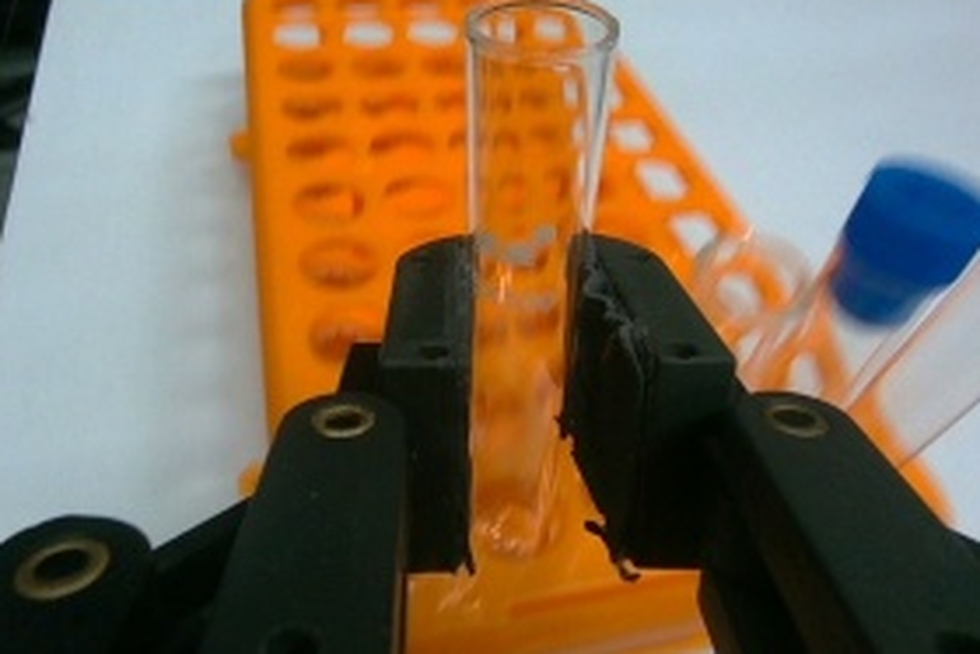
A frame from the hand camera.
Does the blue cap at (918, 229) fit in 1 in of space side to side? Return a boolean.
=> true
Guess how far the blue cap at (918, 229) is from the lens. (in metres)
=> about 0.094 m
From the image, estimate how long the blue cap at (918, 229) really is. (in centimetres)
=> about 2.2 cm
